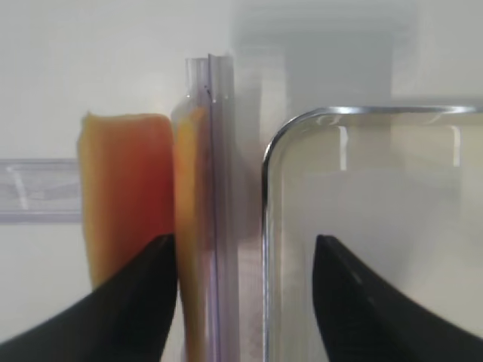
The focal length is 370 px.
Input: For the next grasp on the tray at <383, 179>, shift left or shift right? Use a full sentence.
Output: With respect to the fingers, the tray at <383, 179> is located on the right.
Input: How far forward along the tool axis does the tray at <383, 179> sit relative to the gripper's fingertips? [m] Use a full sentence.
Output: In the gripper's forward direction, the gap from the tips to the tray at <383, 179> measures 0.072 m.
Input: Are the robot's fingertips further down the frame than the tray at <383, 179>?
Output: Yes.
